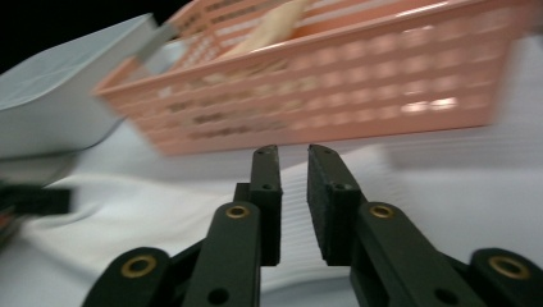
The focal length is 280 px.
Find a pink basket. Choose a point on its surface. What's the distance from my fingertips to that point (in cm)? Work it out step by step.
Where the fingertips would meet: at (292, 174), depth ≈ 11.2 cm
Pink basket: at (389, 67), depth ≈ 15.3 cm
Ahead = object depth - fingertip depth = 15.3 - 11.2 = 4.1 cm
Right of the fingertips ≈ 5.7 cm
Down from the fingertips ≈ -5.6 cm
Straight-line distance = sqrt(ahead^2 + right^2 + down^2) = sqrt(4.1^2 + 5.7^2 + (-5.6)^2) = 9.0 cm
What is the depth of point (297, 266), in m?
0.149
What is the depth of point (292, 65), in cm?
16.5
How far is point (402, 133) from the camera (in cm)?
18.7
